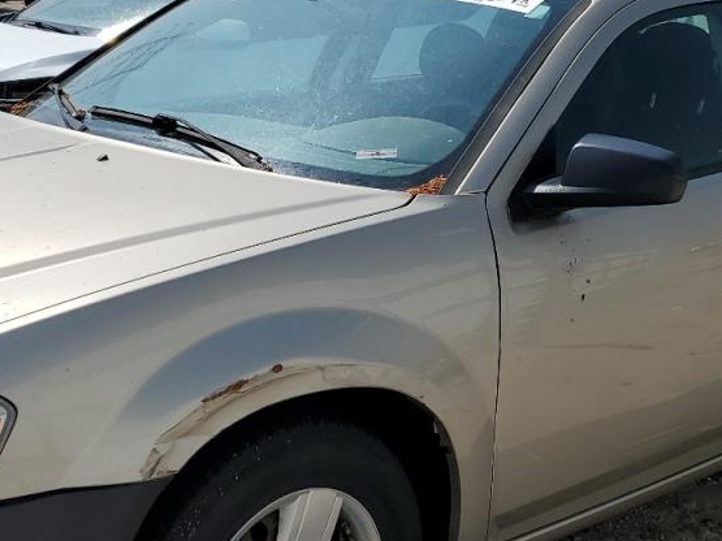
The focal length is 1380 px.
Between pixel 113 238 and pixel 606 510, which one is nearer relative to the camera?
pixel 113 238

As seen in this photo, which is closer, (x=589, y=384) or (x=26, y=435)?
(x=26, y=435)

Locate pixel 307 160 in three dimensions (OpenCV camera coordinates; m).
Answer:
(-0.12, -0.25, 3.21)

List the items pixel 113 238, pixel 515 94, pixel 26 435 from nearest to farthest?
1. pixel 26 435
2. pixel 113 238
3. pixel 515 94

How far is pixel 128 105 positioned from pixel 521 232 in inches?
46.6

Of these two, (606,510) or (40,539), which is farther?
(606,510)

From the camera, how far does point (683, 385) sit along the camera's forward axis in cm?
358

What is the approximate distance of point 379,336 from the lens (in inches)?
110

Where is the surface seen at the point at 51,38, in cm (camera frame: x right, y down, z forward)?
(-199, -149, 882)

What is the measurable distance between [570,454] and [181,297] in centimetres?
121

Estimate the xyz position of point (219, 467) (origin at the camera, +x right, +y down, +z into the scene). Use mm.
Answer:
(-263, 366, 2544)

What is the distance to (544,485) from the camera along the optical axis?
3289 millimetres

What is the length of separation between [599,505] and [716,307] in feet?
1.95

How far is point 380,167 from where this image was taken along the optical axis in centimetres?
316

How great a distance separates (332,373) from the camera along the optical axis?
2.69 meters

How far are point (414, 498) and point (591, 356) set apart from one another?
23.8 inches

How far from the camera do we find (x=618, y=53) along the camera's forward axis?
3.49 meters

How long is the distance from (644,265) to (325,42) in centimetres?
100

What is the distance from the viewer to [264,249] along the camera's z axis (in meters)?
2.70

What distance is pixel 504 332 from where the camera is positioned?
10.0 ft

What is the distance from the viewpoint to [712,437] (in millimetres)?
3793

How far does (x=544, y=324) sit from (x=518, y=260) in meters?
0.17

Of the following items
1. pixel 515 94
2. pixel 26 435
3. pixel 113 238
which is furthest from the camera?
pixel 515 94
